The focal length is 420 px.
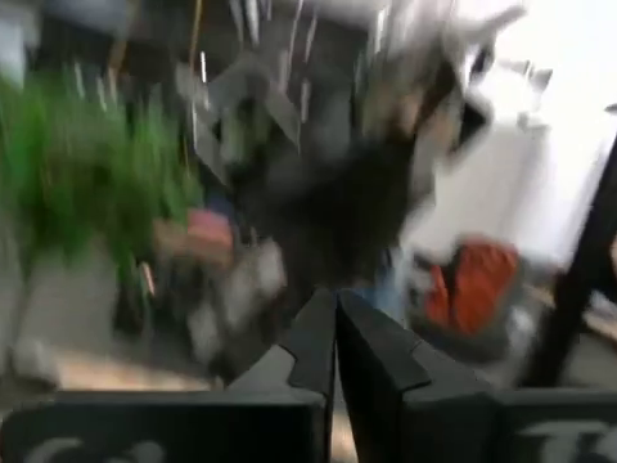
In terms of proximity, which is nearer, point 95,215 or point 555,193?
point 95,215

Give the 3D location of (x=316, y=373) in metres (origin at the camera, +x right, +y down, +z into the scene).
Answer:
(0.001, 0.022, 0.063)

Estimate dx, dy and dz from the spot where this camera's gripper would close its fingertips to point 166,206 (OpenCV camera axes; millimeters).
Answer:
(-152, -46, 311)

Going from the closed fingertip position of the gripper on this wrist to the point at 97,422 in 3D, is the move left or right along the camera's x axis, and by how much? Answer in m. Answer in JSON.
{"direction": "left", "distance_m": 0.025}

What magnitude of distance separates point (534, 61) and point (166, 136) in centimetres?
476.6

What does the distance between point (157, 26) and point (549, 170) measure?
13.916 feet

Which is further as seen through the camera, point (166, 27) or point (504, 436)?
point (166, 27)

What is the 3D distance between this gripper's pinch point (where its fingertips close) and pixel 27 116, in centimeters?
32.7

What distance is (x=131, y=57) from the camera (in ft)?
13.758

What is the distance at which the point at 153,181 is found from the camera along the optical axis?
1.302 feet

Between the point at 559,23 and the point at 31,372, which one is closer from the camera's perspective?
the point at 31,372

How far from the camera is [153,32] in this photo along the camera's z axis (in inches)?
164.43

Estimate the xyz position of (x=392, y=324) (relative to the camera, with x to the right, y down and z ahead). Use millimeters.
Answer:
(17, 18, 83)

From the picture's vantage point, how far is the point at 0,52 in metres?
3.898

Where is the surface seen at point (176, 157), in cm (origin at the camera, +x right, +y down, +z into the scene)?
(-13.6, -7.6, 42.6)

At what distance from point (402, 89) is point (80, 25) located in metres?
4.927

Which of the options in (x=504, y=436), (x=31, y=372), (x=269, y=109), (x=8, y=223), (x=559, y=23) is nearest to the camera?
(x=504, y=436)

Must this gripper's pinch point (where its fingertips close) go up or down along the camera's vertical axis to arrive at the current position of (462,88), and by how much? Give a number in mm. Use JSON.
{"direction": "up", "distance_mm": 96}

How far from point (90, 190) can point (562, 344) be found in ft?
2.064

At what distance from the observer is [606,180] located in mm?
565

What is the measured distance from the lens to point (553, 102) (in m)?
4.210

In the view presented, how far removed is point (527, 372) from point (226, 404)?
689 mm

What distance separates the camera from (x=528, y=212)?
432.4 centimetres

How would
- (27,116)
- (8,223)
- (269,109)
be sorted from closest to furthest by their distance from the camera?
1. (269,109)
2. (27,116)
3. (8,223)

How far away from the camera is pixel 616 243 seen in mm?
572

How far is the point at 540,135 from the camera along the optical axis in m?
4.273

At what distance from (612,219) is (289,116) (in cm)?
53.7
